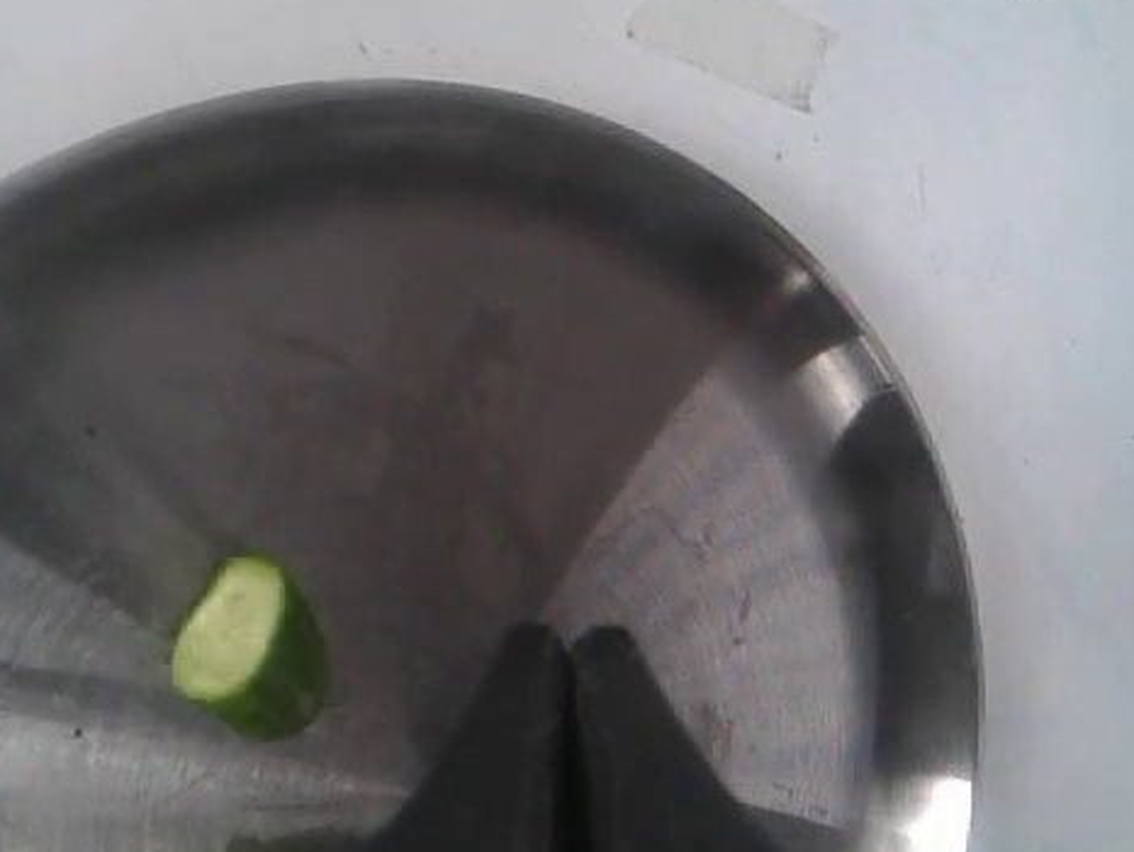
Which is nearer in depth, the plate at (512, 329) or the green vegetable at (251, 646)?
green vegetable
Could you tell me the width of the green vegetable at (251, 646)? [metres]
0.027
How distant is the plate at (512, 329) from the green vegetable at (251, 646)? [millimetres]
75
